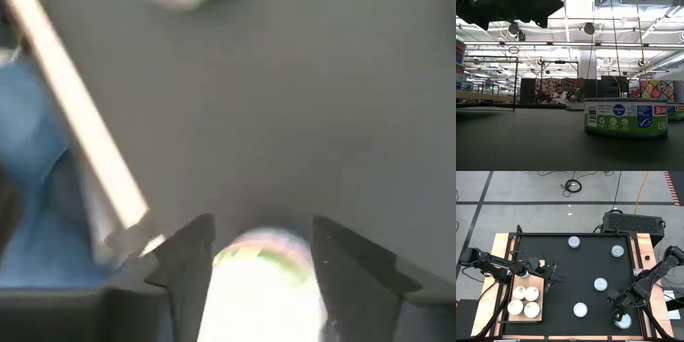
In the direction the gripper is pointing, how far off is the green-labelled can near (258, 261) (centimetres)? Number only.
5.5
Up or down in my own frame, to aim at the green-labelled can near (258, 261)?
down
